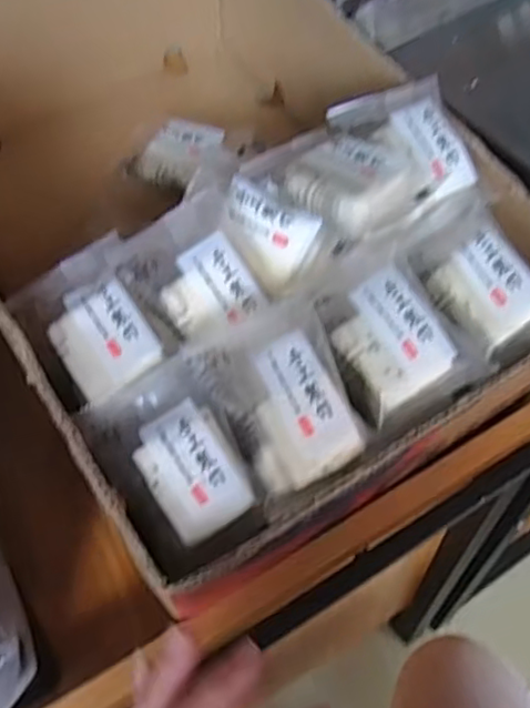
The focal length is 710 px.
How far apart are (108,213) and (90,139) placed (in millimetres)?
122

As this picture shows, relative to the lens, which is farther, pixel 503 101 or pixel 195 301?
pixel 503 101

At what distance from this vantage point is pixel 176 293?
379mm

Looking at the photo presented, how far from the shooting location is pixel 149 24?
1.970 ft

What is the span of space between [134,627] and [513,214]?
0.334 meters

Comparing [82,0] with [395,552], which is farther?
[82,0]

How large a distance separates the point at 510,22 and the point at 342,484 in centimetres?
69.2

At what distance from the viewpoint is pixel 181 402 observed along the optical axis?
14.11 inches

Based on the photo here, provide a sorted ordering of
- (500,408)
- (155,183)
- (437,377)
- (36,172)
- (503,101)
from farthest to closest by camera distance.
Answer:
(503,101) → (36,172) → (155,183) → (500,408) → (437,377)

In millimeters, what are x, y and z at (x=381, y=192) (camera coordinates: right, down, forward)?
(62, -86, 378)

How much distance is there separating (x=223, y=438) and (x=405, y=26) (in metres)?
0.488

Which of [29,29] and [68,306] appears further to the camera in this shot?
[29,29]

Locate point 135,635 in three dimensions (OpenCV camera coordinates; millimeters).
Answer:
(-77, 167, 424)

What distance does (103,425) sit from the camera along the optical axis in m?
0.358

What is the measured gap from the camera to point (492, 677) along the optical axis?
58.8 centimetres

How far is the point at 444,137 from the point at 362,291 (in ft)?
0.381

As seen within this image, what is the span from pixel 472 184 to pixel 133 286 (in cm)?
20.3

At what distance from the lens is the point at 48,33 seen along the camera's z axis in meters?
0.564

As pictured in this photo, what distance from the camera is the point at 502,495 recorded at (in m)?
0.618

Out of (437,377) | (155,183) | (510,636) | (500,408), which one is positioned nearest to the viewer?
(437,377)

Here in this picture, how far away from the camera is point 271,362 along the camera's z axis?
34.8 cm

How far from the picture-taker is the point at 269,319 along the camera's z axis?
1.205 feet

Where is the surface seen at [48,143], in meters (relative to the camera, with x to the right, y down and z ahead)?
(-0.182, -0.177, 0.602)
